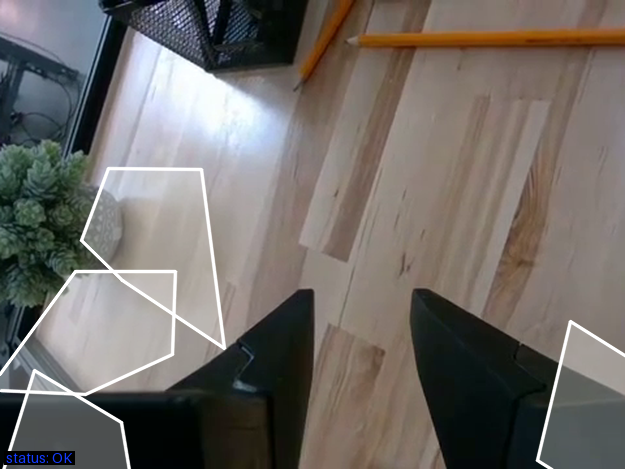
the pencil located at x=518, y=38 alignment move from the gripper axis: Right 8.7 centimetres / up 7.9 centimetres.
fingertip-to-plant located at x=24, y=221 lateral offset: Left 25.3 centimetres.
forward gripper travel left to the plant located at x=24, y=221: 21.5 centimetres.
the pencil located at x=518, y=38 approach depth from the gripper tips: 14.4 centimetres.
